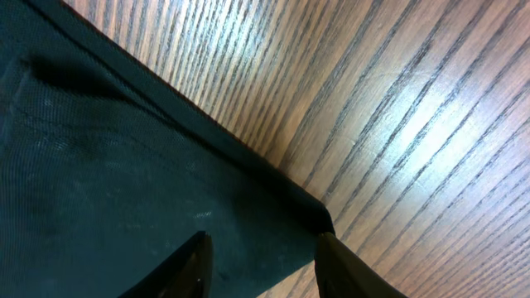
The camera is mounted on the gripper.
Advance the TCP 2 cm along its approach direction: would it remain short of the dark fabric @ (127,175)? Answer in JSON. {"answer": true}
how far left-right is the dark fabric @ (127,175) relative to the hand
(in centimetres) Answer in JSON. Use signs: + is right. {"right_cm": -6.3}
